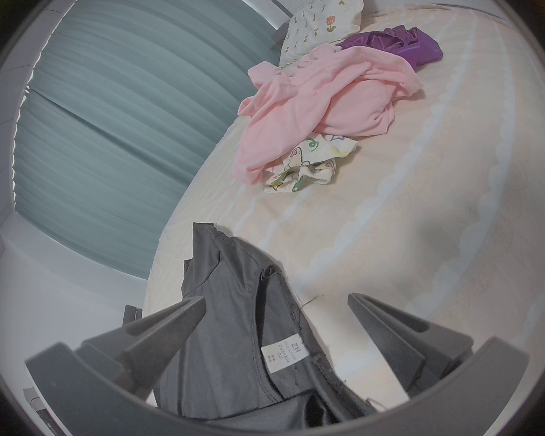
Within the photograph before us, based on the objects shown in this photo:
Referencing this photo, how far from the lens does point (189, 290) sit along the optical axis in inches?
10.79

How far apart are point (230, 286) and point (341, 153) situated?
0.217 meters

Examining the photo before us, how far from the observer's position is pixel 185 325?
0.064m

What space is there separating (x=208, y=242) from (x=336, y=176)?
24.3cm

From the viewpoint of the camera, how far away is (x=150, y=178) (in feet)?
3.954

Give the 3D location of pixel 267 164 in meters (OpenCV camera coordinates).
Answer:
(-0.006, -0.067, 0.192)

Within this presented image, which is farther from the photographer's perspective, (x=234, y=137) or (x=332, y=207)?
(x=234, y=137)

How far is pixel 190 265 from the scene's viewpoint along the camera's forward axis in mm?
303

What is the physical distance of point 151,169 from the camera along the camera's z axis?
117.3cm

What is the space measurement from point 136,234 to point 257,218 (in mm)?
2010

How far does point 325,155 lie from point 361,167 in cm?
3.8

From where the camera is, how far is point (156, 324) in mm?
50

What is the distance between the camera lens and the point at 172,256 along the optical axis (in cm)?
54.4

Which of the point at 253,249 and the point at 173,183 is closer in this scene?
the point at 253,249

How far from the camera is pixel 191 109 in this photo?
3.397 feet

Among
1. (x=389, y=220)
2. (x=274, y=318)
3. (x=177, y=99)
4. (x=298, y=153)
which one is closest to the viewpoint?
(x=389, y=220)

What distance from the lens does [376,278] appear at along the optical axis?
94 millimetres

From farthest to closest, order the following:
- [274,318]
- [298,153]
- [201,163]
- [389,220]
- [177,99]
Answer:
1. [201,163]
2. [177,99]
3. [298,153]
4. [274,318]
5. [389,220]

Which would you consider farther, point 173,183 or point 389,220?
point 173,183

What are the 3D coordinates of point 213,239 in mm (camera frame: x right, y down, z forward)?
(-99, 37, 254)

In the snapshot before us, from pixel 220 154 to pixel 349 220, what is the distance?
695mm

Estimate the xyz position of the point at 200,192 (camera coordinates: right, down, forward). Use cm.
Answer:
(-29.8, -10.4, 61.2)

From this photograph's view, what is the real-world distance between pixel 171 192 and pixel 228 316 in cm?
155.2
